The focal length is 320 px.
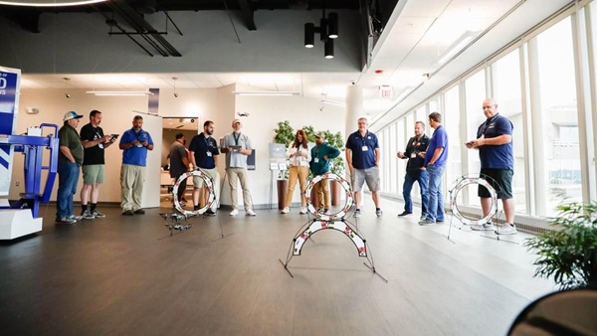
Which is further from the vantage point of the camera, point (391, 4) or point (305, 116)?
point (305, 116)

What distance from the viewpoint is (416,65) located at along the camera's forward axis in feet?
21.9

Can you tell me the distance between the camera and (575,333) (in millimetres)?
485

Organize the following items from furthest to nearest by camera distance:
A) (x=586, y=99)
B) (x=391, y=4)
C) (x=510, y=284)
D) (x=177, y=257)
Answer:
(x=391, y=4), (x=586, y=99), (x=177, y=257), (x=510, y=284)

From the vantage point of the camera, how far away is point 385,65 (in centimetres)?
669

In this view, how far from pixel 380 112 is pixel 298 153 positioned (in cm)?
633

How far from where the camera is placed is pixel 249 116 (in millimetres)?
8117

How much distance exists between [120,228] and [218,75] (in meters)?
4.28

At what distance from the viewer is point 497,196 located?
4.03 m

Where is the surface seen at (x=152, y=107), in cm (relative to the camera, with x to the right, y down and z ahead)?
(-385, -159, 857)

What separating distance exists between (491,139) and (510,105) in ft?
7.02

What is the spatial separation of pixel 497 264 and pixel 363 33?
5.95 metres

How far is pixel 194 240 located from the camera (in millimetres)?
3656

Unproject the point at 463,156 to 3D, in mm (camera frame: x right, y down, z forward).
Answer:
(3616, -251, 7133)

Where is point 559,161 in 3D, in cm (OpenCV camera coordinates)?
(369, -9, 459)

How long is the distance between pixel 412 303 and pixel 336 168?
6.82 m

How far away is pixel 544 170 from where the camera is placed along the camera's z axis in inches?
190

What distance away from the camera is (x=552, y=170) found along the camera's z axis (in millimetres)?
4727

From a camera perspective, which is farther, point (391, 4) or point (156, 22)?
point (156, 22)

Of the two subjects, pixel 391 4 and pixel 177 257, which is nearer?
pixel 177 257

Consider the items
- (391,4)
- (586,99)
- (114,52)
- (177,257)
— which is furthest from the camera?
(114,52)

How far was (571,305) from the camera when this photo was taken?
502 millimetres

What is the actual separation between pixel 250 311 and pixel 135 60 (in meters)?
7.48
